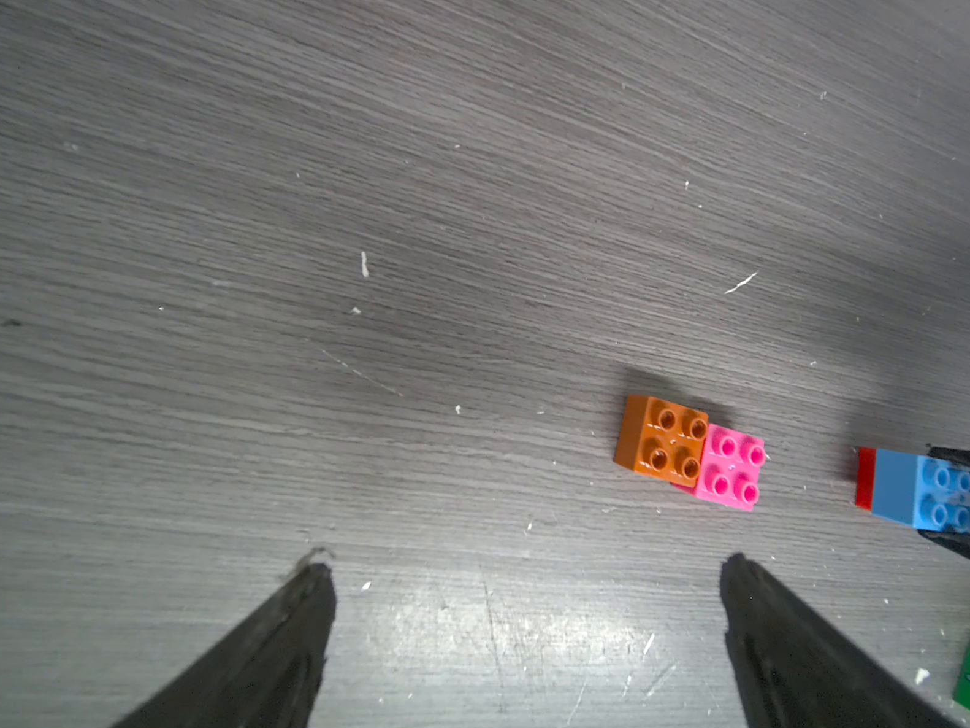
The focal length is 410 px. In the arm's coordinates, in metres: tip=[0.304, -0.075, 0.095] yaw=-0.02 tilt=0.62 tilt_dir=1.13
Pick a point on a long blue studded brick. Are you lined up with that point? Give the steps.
Long blue studded brick: at (927, 495)
Spot straight below the gripper: (469, 502)
Gap right in the picture ≈ 0.206 m
Gap up in the picture ≈ -0.003 m
Picture right, in the arm's axes = (cos(yaw), sin(yaw)) = (cos(-0.02), sin(-0.02)) = (1.000, -0.020)
Picture up, in the arm's axes = (-sin(yaw), cos(yaw)) = (0.020, 1.000)
Move = gap right * picture right + gap up * picture up = 0.206 * (1.000, -0.020) + (-0.003) * (0.020, 1.000) = (0.206, -0.007) m
Goal = tip + move = (0.304, -0.075) + (0.206, -0.007) = (0.510, -0.082) m
Distance to move = sqrt(0.206^2 + (-0.007)^2) = 0.206 m
Lined up (within 0.02 m)? 0.206 >= 0.02, so no
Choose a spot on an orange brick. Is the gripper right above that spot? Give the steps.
Orange brick: at (661, 433)
Spot straight below the gripper: (469, 502)
Gap right in the picture ≈ 0.081 m
Gap up in the picture ≈ 0.026 m
Picture right, in the arm's axes = (cos(yaw), sin(yaw)) = (cos(-0.02), sin(-0.02)) = (1.000, -0.020)
Picture up, in the arm's axes = (-sin(yaw), cos(yaw)) = (0.020, 1.000)
Move = gap right * picture right + gap up * picture up = 0.081 * (1.000, -0.020) + 0.026 * (0.020, 1.000) = (0.082, 0.024) m
Goal = tip + move = (0.304, -0.075) + (0.082, 0.024) = (0.386, -0.051) m
Distance to move = sqrt(0.082^2 + 0.024^2) = 0.085 m
Lined up (within 0.02 m)? 0.085 >= 0.02, so no
